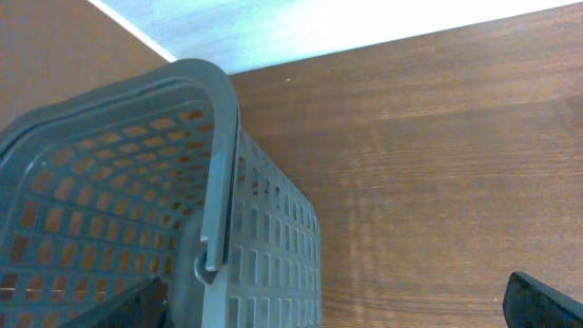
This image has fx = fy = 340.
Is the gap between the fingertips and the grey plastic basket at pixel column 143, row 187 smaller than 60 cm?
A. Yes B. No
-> A
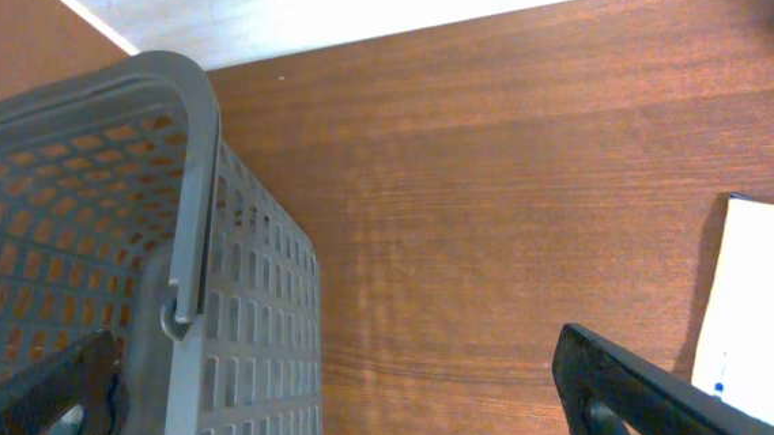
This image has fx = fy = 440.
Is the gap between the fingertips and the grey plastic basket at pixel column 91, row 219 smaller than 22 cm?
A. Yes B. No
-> B
